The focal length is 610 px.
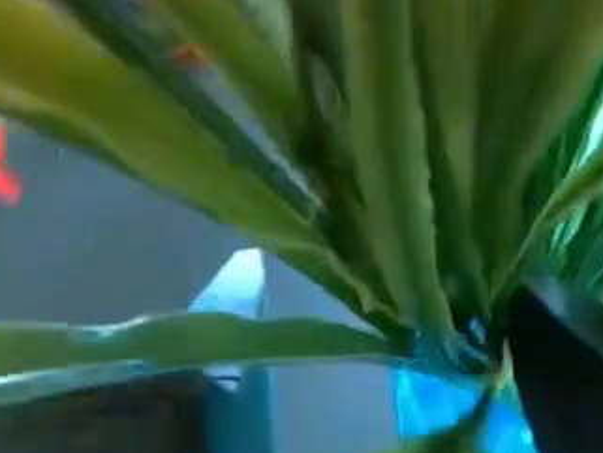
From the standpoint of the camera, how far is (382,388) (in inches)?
10.99

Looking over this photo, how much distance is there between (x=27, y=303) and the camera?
1.088 feet

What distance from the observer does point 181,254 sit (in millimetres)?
339

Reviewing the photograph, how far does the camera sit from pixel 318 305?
0.309m

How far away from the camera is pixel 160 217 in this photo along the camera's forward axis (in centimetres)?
35.7

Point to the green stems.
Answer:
(419, 234)

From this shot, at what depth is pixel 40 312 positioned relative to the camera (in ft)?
1.072

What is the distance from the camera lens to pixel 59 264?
1.124ft

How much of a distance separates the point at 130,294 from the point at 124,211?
57 millimetres

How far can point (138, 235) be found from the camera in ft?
1.142

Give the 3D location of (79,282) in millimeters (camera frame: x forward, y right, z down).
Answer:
(334, -113, 28)

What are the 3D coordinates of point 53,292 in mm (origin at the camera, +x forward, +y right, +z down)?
(333, -125, 33)
